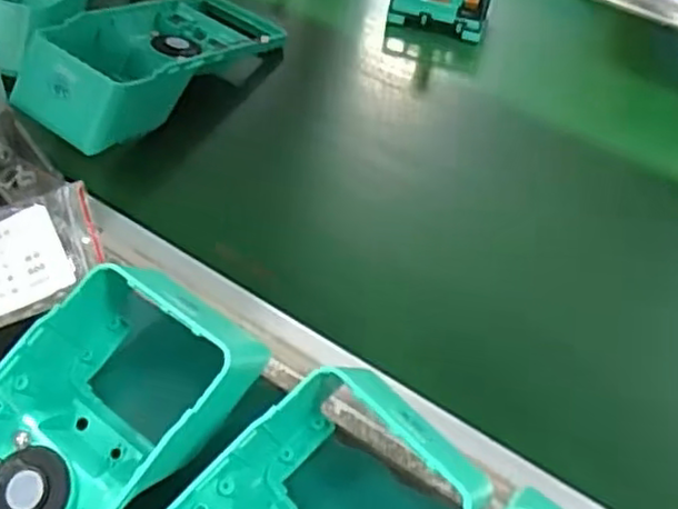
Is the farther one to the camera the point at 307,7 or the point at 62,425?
the point at 307,7

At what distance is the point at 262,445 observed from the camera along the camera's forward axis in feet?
1.027

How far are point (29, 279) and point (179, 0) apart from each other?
26.1 cm

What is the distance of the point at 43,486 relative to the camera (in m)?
0.302

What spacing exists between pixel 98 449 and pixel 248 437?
7.9cm

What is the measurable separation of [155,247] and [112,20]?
17.7cm

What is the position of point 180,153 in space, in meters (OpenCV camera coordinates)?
(-0.105, -0.067, 0.495)

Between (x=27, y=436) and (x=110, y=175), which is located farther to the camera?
(x=110, y=175)

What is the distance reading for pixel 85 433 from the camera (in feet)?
1.101

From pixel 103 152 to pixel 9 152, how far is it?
54 mm

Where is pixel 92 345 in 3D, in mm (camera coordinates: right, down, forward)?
(-117, 43, 353)

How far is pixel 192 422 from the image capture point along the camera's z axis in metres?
0.305

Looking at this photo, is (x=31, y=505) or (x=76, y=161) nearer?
(x=31, y=505)

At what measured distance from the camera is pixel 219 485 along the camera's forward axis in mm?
300

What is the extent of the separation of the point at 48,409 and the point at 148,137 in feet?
0.669

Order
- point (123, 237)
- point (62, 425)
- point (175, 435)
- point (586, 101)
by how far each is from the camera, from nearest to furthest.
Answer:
point (175, 435)
point (62, 425)
point (123, 237)
point (586, 101)

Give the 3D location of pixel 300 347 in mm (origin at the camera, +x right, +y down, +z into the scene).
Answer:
(-20, 47, 386)

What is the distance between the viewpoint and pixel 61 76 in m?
0.436

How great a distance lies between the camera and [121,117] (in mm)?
440

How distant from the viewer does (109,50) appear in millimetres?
496

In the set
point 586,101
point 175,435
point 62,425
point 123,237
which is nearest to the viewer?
point 175,435

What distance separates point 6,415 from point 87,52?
259 millimetres

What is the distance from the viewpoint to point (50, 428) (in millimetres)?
325
